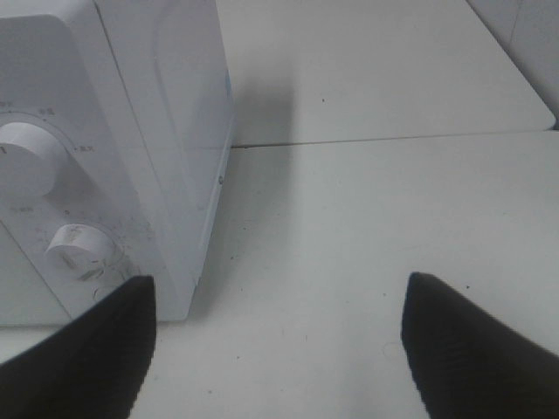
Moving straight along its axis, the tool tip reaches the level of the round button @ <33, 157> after 111 millimetres.
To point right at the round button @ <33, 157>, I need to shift 119 millimetres left and 11 millimetres up.
